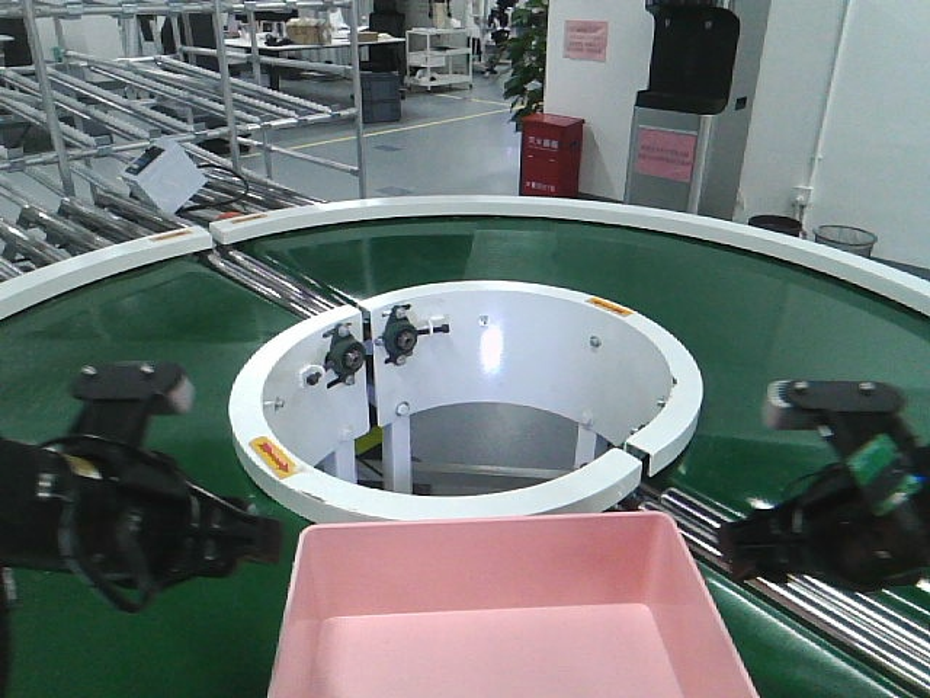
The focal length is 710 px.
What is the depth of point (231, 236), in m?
1.535
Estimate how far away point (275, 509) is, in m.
0.786
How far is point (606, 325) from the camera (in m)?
1.152
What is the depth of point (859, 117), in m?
3.089
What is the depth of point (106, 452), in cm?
37.0
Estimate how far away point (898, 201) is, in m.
3.090
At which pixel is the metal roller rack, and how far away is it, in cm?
(231, 85), 241.8 cm
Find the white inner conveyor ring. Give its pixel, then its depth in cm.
(307, 397), 109.2 cm
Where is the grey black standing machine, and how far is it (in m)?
(674, 167), 3.281 m
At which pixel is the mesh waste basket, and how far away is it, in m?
(865, 240), 3.283 m
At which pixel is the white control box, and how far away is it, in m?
(164, 173), 1.873 m
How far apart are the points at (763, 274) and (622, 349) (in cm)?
51.8
